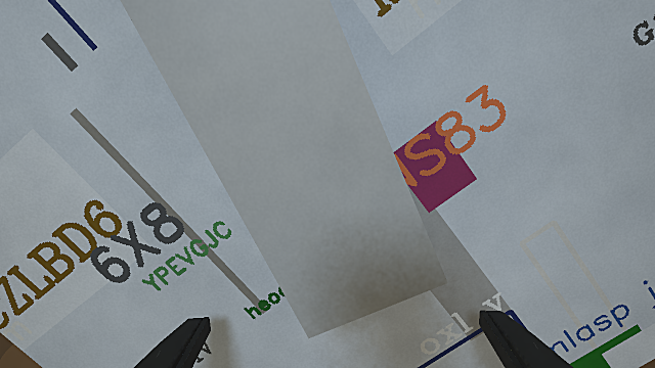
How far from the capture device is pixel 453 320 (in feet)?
0.453

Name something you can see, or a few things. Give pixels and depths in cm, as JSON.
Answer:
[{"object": "block", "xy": [296, 149], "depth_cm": 7.8}]

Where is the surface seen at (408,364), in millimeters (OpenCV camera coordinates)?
(31, 68, 143)

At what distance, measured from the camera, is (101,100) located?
0.116m

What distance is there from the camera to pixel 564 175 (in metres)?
0.124

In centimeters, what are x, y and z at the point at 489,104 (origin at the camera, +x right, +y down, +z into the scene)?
(5.0, -2.4, 11.7)

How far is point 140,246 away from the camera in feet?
0.423

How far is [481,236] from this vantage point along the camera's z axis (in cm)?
12.9

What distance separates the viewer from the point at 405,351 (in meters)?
0.141

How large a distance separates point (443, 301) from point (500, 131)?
2.44 inches

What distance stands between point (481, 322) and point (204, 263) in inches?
3.61

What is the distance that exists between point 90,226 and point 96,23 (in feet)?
0.210

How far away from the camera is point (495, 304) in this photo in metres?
0.136

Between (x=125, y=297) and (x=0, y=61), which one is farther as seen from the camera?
(x=125, y=297)

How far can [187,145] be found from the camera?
4.71 inches

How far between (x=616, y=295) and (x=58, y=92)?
0.648ft
